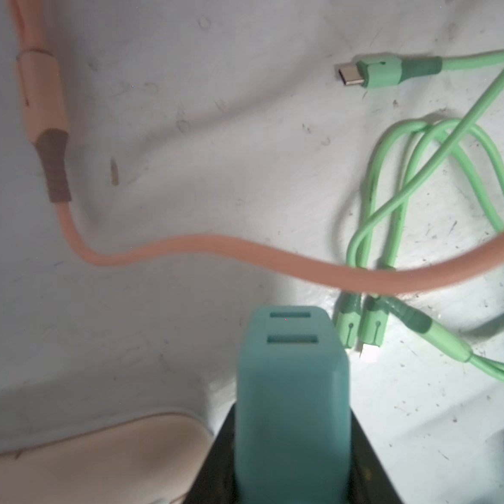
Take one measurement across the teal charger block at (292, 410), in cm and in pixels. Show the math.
Real size ≈ 2.5 cm
Edge pixels: (236, 410), (350, 410)
Size in the image = 350 − 236 = 114 px
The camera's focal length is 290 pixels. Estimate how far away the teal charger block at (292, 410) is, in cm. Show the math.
Depth = focal length × real size / size in the image = 290 × 2.5 / 114 = 6.4 cm
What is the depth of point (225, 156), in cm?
10.4
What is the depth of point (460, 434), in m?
0.141
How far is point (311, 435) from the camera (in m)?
0.062
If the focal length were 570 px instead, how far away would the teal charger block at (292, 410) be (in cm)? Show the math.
Depth = focal length × real size / size in the image = 570 × 2.5 / 114 = 12.5 cm
